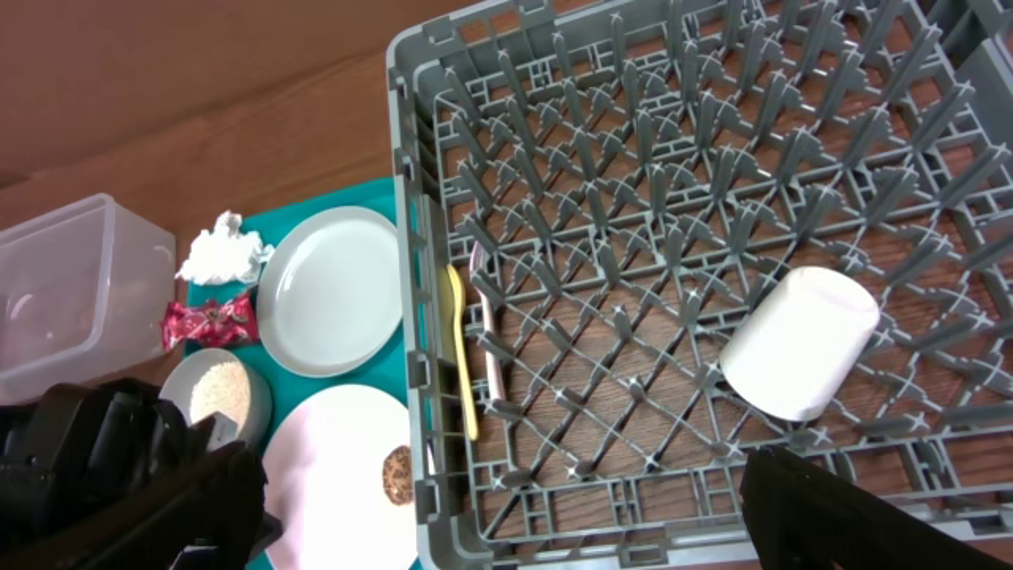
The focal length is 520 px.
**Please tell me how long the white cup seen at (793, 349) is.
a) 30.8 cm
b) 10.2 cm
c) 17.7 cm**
b) 10.2 cm

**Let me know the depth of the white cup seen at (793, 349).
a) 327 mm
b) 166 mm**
a) 327 mm

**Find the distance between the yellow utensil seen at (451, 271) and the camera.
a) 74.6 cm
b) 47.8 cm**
b) 47.8 cm

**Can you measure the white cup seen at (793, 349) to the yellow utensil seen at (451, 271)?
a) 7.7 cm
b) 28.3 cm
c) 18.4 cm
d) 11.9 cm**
b) 28.3 cm

